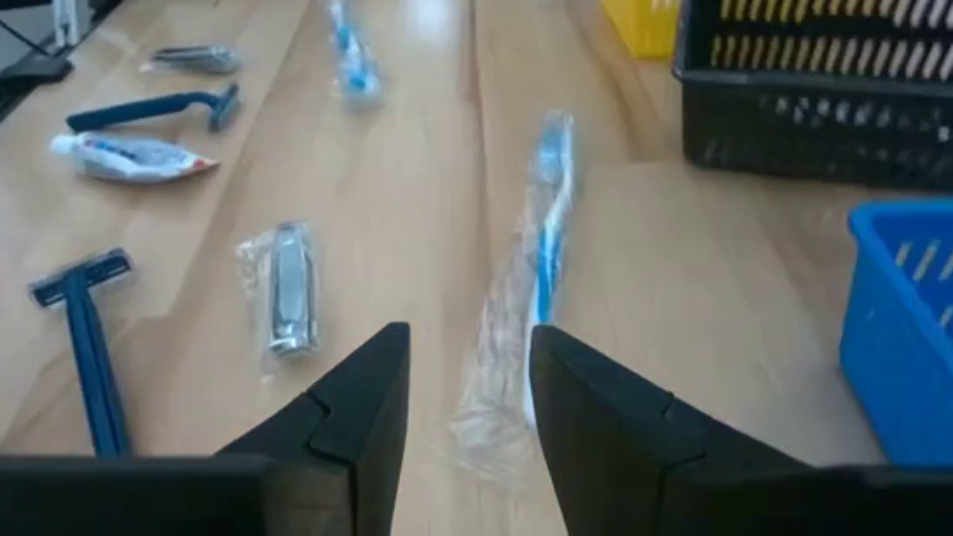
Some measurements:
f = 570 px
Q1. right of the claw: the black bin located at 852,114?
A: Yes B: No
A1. A: Yes

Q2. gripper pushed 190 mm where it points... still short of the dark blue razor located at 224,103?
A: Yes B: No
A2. A: Yes

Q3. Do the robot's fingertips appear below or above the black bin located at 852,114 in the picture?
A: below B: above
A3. A: below

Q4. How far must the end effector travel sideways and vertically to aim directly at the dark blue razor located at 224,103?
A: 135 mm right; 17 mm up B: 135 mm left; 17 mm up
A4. B: 135 mm left; 17 mm up

